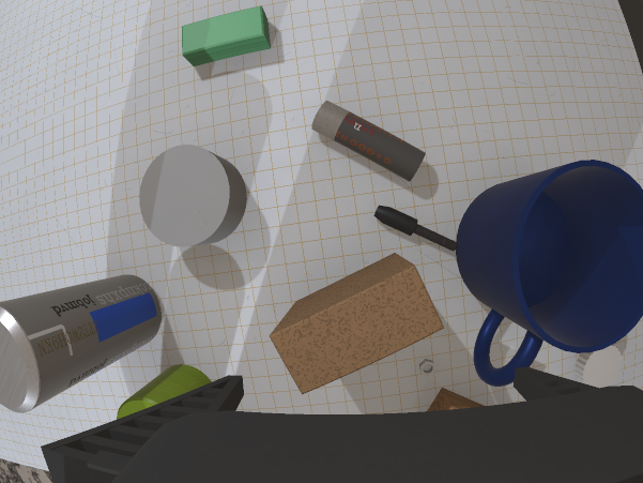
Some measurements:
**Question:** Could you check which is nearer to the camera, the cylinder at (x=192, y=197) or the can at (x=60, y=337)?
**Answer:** The can.

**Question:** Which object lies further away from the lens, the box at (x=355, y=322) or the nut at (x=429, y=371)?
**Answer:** The nut.

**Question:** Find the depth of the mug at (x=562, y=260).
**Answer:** 231 mm.

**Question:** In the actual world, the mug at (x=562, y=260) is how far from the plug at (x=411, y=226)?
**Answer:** 113 mm.

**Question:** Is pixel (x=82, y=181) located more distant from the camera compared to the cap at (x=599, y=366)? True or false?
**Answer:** True.

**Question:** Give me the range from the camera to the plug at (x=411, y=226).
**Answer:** 232 mm.

